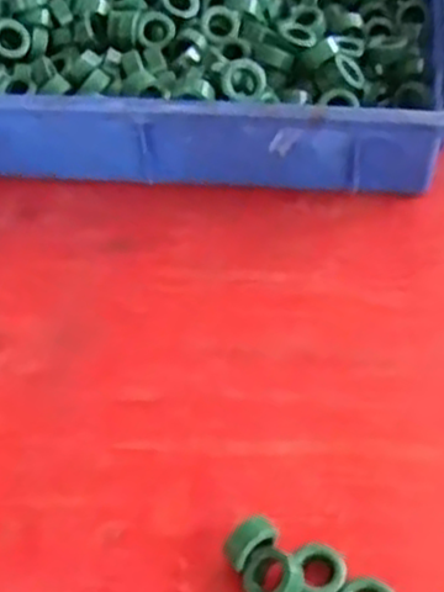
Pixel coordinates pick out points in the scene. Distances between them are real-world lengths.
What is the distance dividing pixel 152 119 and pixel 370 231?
0.171 m

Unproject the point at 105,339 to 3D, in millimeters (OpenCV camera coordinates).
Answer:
(-76, 29, 587)

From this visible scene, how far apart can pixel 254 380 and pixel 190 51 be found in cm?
27.8

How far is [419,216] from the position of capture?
0.642m

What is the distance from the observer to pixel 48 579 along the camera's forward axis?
18.40 inches

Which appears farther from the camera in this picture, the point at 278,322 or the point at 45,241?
the point at 45,241

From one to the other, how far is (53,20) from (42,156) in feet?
0.442

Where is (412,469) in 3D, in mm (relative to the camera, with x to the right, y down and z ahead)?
(109, 99, 504)

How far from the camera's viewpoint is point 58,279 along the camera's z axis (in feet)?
2.068

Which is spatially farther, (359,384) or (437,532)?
(359,384)

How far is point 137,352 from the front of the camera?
57.9cm

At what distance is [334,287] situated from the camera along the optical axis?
1.995 feet

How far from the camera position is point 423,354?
56.4 centimetres

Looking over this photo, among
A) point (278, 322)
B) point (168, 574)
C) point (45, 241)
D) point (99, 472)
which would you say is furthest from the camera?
point (45, 241)

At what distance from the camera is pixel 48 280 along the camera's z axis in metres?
0.629

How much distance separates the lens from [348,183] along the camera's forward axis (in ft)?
2.129

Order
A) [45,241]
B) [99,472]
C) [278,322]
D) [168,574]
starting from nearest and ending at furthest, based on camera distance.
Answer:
[168,574]
[99,472]
[278,322]
[45,241]

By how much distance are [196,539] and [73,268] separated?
0.781 ft

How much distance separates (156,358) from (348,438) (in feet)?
0.442

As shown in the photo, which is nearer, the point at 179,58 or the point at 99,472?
the point at 99,472

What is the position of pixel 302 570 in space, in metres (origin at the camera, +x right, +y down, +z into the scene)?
(0.041, 0.141, 0.449)

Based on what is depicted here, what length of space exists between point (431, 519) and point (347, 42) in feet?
1.245

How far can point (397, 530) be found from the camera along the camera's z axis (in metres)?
0.476
